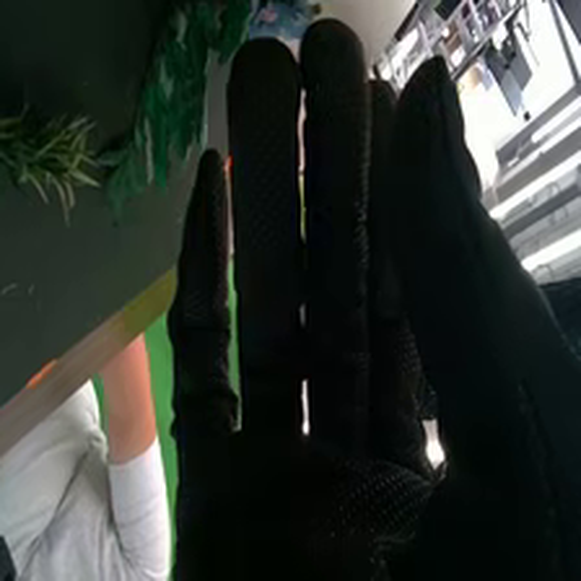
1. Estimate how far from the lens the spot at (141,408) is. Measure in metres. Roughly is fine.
0.51 metres.
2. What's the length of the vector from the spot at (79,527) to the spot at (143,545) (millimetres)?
112 millimetres.
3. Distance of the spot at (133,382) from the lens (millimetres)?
492 millimetres.
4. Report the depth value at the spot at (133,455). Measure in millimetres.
516 millimetres.
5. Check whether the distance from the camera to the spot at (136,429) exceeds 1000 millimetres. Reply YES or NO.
NO.
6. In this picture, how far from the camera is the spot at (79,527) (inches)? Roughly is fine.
21 inches.
